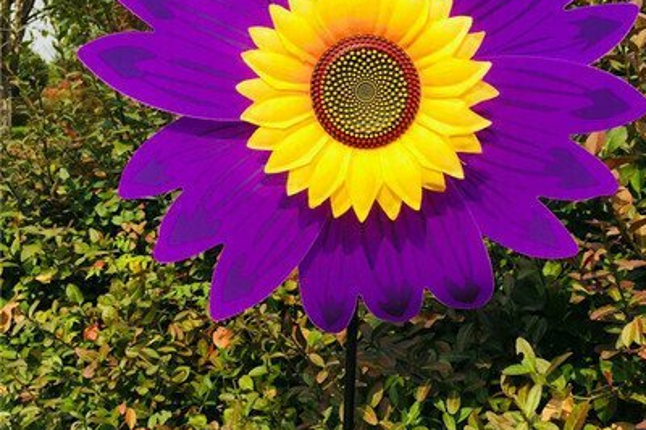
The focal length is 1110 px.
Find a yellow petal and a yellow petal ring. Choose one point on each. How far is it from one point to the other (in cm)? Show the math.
Yellow petal: pixel (449, 117), depth: about 70.6 cm
Yellow petal ring: pixel (367, 91), depth: about 71.0 cm
Difference in the image plane: about 5.5 cm
Depth difference = 71.0 - 70.6 = 0.4 cm
Total distance = sqrt(difference in the image plane^2 + depth difference^2) = sqrt(5.5^2 + 0.4^2) = 5.5 cm
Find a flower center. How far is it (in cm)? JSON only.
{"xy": [365, 91], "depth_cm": 71.0}
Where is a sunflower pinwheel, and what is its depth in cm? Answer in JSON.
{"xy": [365, 68], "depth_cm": 70.7}
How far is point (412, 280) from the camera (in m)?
0.75
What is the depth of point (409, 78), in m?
0.71
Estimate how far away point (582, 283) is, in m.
0.98
